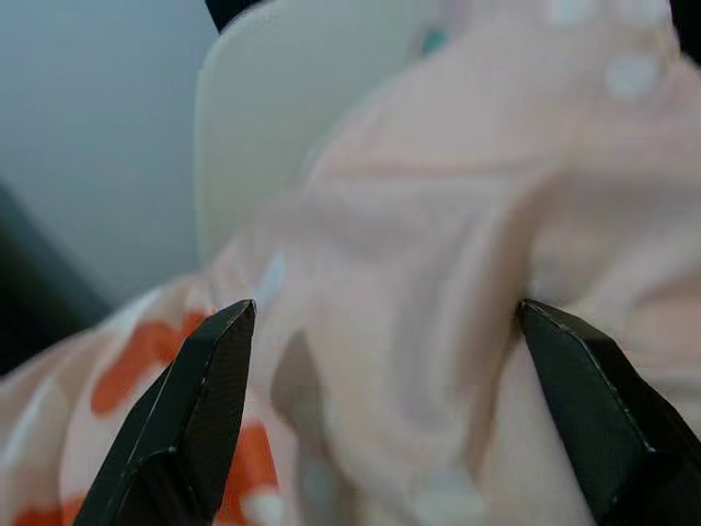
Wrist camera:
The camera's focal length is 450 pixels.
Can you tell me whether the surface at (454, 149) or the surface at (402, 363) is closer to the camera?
The surface at (402, 363).

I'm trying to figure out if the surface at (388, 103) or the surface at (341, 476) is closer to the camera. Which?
The surface at (341, 476).

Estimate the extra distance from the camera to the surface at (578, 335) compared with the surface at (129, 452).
Around 22 mm.

